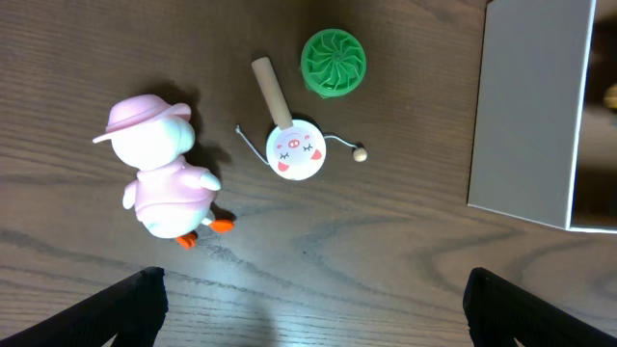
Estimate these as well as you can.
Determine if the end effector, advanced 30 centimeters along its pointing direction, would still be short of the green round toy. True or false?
False

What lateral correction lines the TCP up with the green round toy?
1.8 centimeters right

